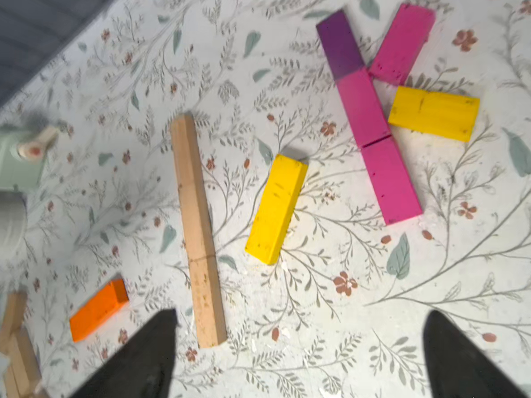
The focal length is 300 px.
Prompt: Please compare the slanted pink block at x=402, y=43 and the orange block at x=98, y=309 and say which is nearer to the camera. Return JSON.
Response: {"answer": "slanted pink block"}

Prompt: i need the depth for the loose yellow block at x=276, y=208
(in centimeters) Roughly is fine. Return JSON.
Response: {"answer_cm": 28}

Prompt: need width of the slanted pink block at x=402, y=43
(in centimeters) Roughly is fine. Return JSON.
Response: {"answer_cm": 3}

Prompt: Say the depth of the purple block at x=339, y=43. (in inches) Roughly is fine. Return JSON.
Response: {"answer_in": 11}

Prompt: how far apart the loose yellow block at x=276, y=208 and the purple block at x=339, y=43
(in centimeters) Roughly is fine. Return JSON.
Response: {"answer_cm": 15}

